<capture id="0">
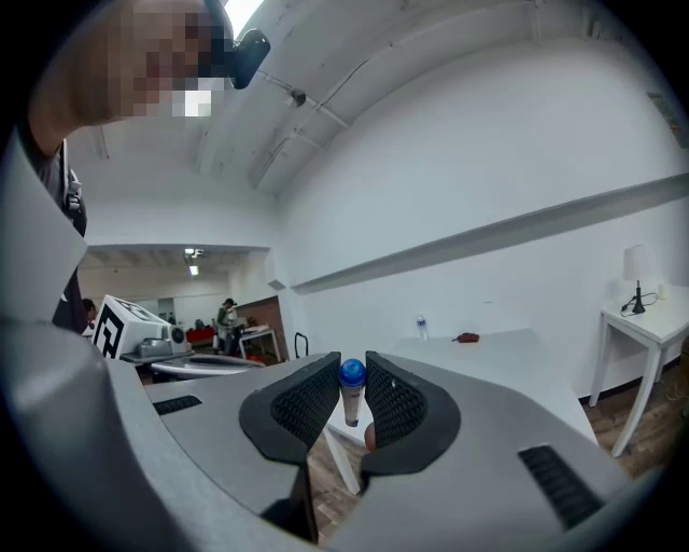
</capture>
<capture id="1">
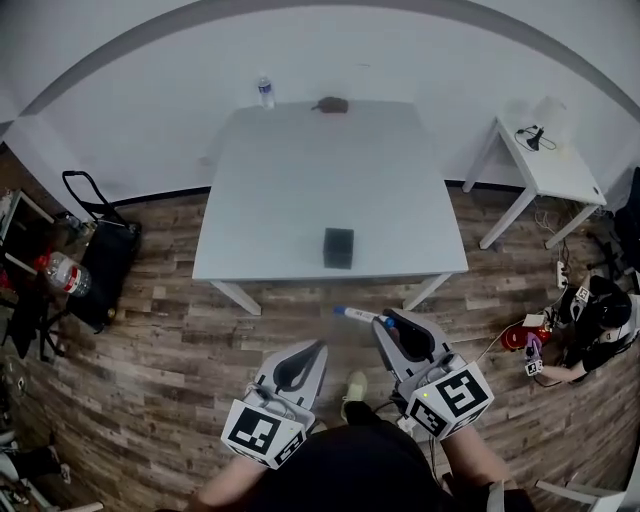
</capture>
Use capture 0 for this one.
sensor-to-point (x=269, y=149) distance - 1242 mm
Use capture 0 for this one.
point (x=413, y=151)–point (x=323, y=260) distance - 955 mm
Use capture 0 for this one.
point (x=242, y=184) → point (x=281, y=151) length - 630 mm
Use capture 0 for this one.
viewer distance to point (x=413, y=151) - 752 mm
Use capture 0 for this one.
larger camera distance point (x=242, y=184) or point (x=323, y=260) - point (x=242, y=184)
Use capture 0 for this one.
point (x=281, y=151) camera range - 1182 mm
